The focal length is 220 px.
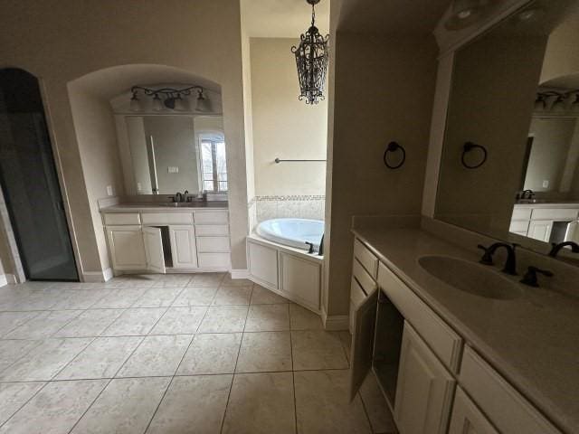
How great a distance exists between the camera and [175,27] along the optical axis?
7.27ft

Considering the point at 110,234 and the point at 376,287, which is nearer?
the point at 376,287

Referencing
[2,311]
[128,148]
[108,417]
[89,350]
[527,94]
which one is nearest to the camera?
[527,94]

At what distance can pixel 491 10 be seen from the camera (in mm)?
1109

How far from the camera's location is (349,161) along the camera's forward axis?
5.21 feet

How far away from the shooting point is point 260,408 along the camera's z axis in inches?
49.4

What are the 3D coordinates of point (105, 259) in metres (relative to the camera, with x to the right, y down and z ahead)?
(-2.24, 0.51, 2.72)

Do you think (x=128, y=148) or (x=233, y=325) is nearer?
(x=233, y=325)

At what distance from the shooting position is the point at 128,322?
6.45 feet

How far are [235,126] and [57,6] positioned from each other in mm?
1938

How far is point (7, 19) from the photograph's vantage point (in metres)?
2.11

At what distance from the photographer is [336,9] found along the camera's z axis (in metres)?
1.38

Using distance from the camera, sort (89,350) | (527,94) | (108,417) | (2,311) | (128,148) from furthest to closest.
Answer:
(128,148) > (2,311) > (89,350) > (108,417) > (527,94)

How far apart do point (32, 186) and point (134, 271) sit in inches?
55.3

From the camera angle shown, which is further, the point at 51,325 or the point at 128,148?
the point at 128,148

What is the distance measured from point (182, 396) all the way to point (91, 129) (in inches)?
114

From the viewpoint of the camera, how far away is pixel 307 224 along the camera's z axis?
311 cm

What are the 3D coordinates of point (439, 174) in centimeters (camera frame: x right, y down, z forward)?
(101, -29, 151)

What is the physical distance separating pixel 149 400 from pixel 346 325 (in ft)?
4.60

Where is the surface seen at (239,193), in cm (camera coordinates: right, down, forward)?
(-57, -26, 254)

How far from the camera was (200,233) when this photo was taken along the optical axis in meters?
2.73

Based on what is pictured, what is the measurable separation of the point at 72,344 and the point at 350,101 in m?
2.73

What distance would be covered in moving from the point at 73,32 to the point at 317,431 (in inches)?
150
